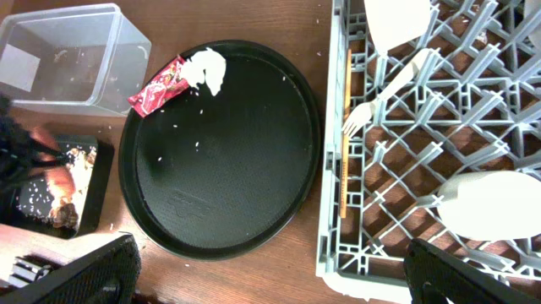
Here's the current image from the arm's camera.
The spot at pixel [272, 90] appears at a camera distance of 44.6 cm.
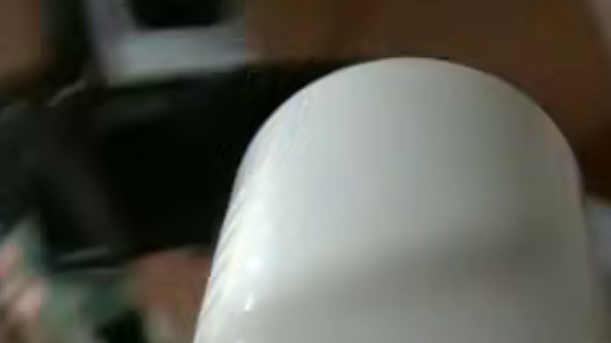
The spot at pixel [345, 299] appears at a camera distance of 7.9 cm.
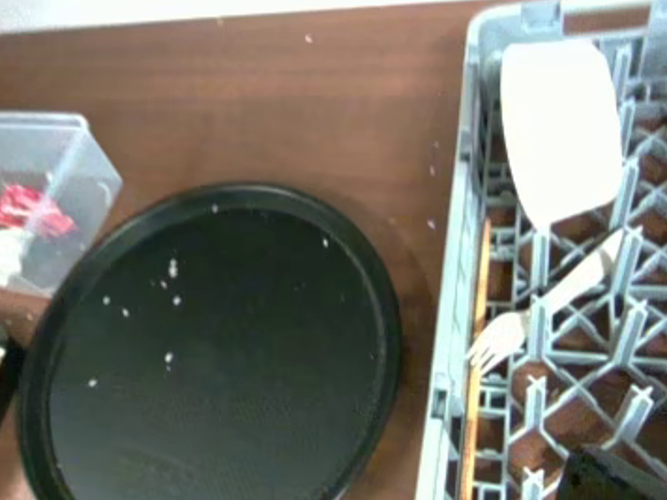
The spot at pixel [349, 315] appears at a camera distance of 52.3 cm.
